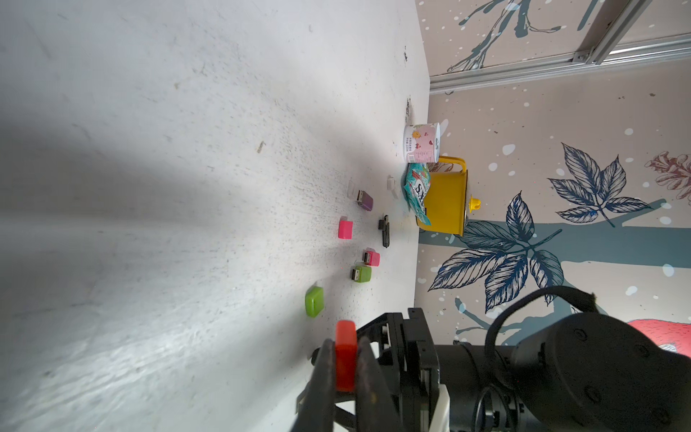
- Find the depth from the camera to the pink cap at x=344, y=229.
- 9.9 inches
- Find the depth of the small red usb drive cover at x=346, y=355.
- 3.4 inches
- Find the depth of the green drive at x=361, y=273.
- 11.8 inches
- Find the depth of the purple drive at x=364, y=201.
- 11.8 inches
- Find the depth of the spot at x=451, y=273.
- 29.8 inches
